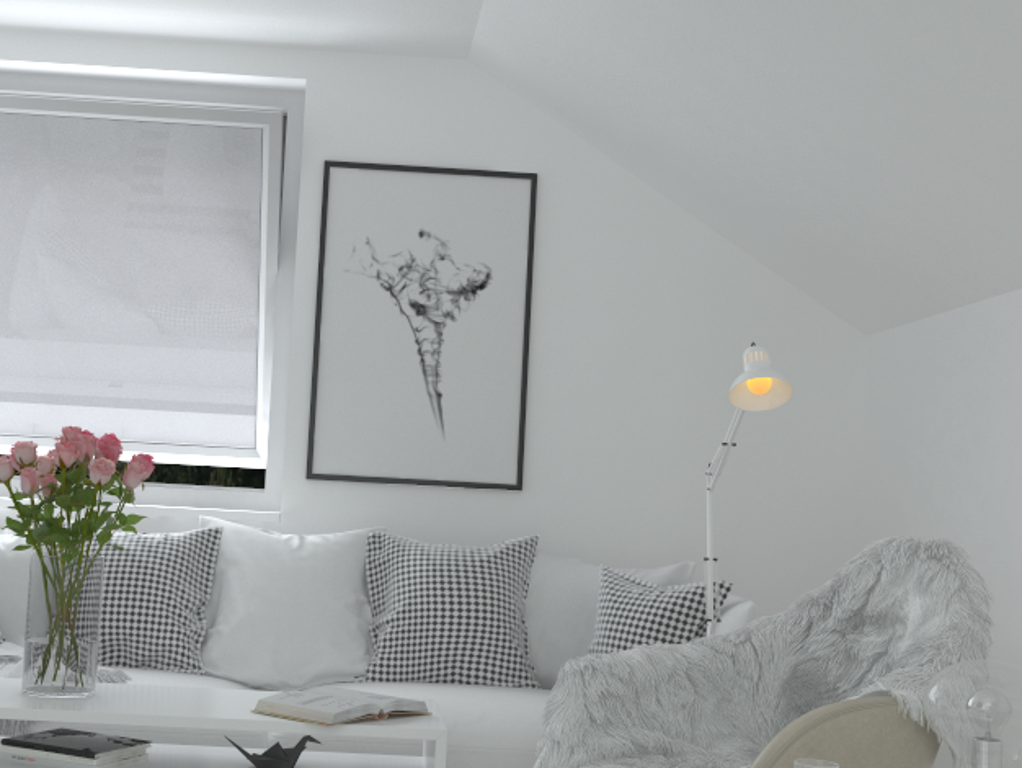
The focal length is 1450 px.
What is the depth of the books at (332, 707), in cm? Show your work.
Endpoints: (254, 707), (429, 707)
Physical span: about 38.3 cm
Span in the image = 429 - 254 = 175 px
Depth = focal length * physical span / span in the image = 1450 * 38.3 / 175 = 317.3 cm
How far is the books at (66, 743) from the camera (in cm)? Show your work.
Endpoints: (5, 737), (143, 753)
Physical span: about 30.9 cm
Span in the image = sqrt((143 - 5)^2 + (753 - 737)^2) = 139 px
Depth = focal length * physical span / span in the image = 1450 * 30.9 / 139 = 322.3 cm
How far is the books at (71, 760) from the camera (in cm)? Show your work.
Endpoints: (0, 751), (147, 752)
Physical span: about 32.5 cm
Span in the image = sqrt((147 - 0)^2 + (752 - 751)^2) = 147 px
Depth = focal length * physical span / span in the image = 1450 * 32.5 / 147 = 320.6 cm
